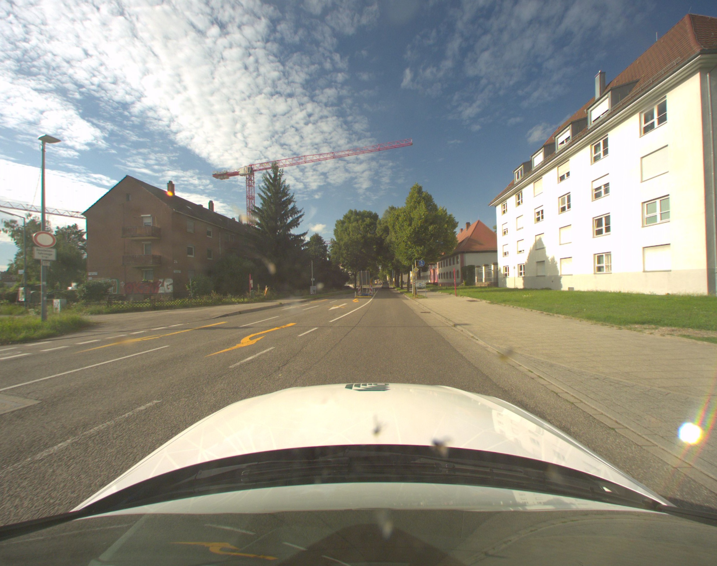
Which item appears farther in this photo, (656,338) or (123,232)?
(123,232)

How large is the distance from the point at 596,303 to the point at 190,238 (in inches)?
1394

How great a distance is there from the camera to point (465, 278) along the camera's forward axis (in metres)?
51.5

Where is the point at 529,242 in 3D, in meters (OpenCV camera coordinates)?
(17.85, -4.09, 28.85)

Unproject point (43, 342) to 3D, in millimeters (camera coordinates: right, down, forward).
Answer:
(-10346, 1936, 8659)

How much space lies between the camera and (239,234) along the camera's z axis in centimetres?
4055

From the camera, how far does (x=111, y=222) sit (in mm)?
27809

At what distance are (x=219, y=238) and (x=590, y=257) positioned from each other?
1554 inches

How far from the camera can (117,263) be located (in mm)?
27727

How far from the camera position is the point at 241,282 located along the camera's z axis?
102ft

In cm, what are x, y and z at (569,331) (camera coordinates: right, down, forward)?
(583, 139, 758)

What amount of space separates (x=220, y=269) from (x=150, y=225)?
8.97 m

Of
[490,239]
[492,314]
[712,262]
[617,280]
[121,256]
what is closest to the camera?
[492,314]

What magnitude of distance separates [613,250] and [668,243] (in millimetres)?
3547

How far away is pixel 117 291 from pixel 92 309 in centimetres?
1329

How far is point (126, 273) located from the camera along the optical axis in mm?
27700

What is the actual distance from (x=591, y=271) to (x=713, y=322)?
52.2 feet

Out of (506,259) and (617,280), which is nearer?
(617,280)

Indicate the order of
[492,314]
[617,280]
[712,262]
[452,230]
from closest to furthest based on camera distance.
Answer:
1. [492,314]
2. [712,262]
3. [617,280]
4. [452,230]

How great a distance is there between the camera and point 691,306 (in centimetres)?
1019

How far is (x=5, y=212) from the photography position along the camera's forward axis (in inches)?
757

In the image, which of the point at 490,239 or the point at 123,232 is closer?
the point at 123,232

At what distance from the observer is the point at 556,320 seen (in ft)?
30.9
